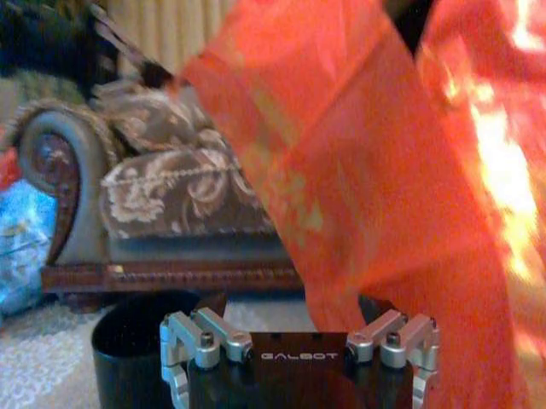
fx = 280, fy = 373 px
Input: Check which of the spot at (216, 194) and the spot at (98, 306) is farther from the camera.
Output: spot at (98, 306)
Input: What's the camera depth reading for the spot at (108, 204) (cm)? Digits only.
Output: 94.0
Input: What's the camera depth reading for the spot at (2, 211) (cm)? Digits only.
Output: 112.3
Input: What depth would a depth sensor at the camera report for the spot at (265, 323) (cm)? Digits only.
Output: 102.0
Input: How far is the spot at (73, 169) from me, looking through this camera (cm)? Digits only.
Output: 99.0
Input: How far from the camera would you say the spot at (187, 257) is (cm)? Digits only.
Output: 106.0
